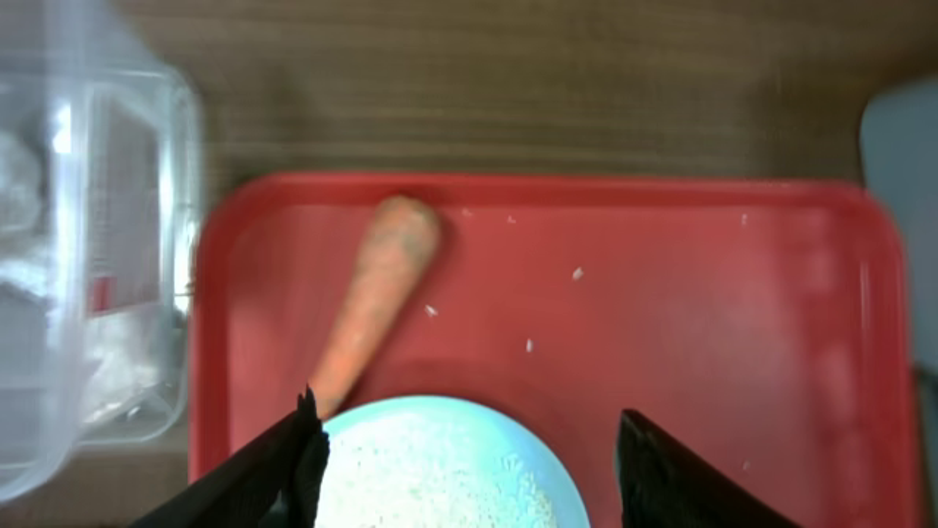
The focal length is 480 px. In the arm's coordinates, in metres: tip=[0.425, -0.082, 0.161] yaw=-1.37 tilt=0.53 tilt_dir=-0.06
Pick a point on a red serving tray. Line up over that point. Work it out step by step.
Red serving tray: pixel (724, 327)
Where the gripper would land: (422, 344)
Error right in the image ≈ 0.183 m
Error up in the image ≈ 0.009 m
Image right, in the arm's axes = (cos(yaw), sin(yaw)) = (cos(-1.37), sin(-1.37)) = (0.199, -0.980)
Image up, in the arm's axes = (-sin(yaw), cos(yaw)) = (0.980, 0.199)
Move = error right * image right + error up * image up = 0.183 * (0.199, -0.980) + 0.009 * (0.980, 0.199) = (0.045, -0.178) m
Target = tip + move = (0.425, -0.082) + (0.045, -0.178) = (0.470, -0.260) m
Distance to move = sqrt(0.045^2 + (-0.178)^2) = 0.184 m
Lined up already (within 0.02 m)? 0.184 >= 0.02, so no
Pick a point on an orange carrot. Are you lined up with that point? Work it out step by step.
Orange carrot: pixel (402, 235)
Where the gripper would land: (422, 344)
Error right in the image ≈ -0.012 m
Error up in the image ≈ 0.056 m
Image right, in the arm's axes = (cos(yaw), sin(yaw)) = (cos(-1.37), sin(-1.37)) = (0.199, -0.980)
Image up, in the arm's axes = (-sin(yaw), cos(yaw)) = (0.980, 0.199)
Move = error right * image right + error up * image up = -0.012 * (0.199, -0.980) + 0.056 * (0.980, 0.199) = (0.052, 0.023) m
Target = tip + move = (0.425, -0.082) + (0.052, 0.023) = (0.477, -0.059) m
Distance to move = sqrt(0.052^2 + 0.023^2) = 0.057 m
Lined up (within 0.02 m)? 0.057 >= 0.02, so no
